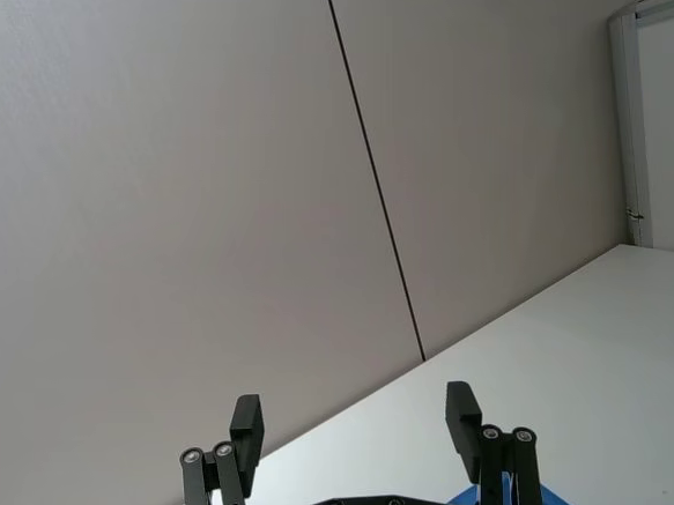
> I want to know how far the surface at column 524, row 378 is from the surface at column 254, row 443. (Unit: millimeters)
around 446mm
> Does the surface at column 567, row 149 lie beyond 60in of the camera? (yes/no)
no
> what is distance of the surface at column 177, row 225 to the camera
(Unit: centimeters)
around 45.1cm
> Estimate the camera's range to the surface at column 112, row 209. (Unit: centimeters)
around 42.2cm
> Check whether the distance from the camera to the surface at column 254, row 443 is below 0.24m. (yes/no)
yes
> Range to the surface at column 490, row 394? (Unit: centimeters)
around 51.8cm
